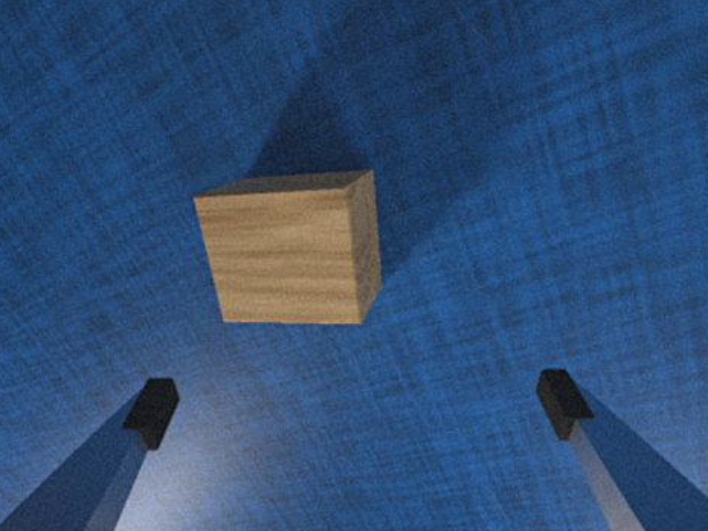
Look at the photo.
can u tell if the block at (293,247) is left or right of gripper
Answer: left
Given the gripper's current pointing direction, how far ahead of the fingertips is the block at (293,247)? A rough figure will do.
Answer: about 3 cm
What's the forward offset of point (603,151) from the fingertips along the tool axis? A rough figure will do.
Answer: about 5 cm
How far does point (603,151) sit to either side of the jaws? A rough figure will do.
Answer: right by 8 cm
